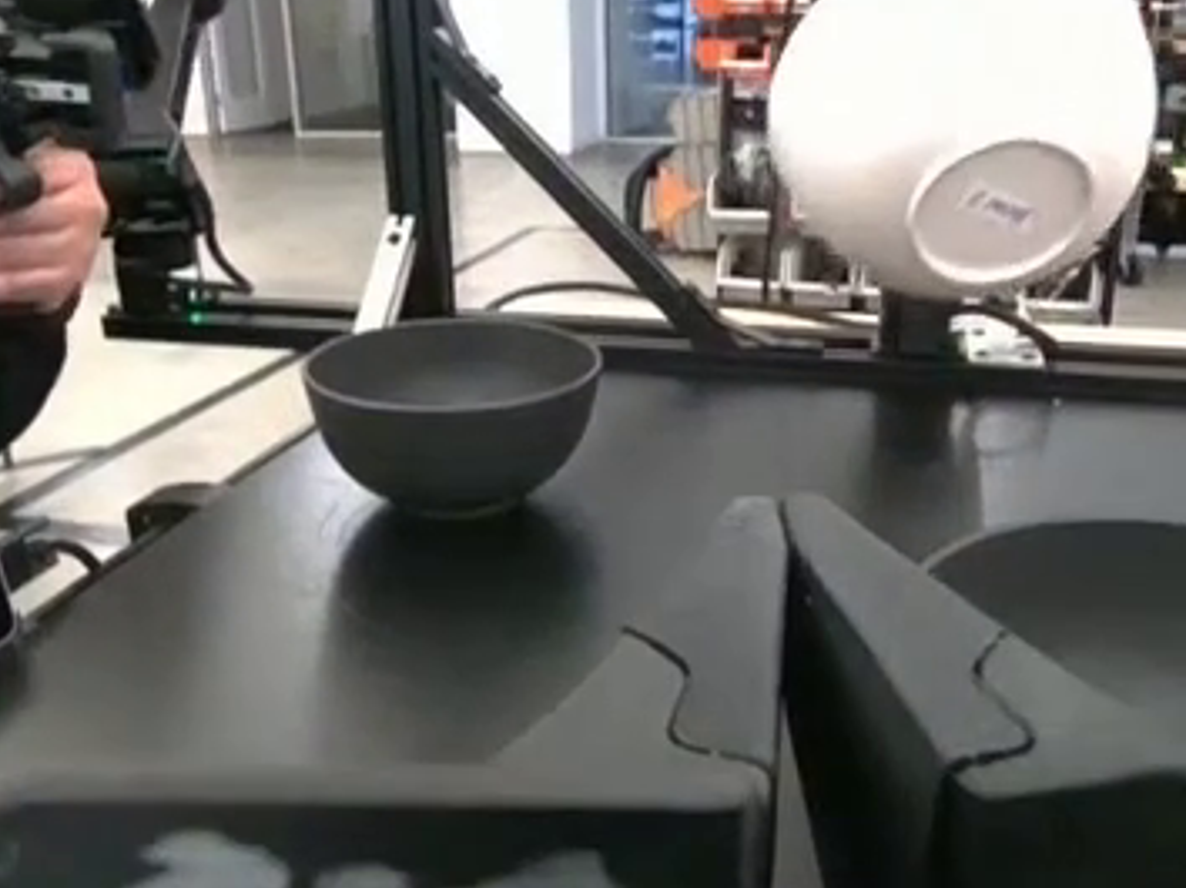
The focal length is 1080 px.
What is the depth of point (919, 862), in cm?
6.4
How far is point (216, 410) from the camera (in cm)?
297.1
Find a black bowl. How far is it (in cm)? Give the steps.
Pixel: (420, 444)
Edge pixels: (316, 418), (587, 418)
Size in the image = 587 - 316 = 271 px
Real size ≈ 12.5 cm
Depth = focal length * real size / size in the image = 1080 * 12.5 / 271 = 49.8 cm
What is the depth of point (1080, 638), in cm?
33.5
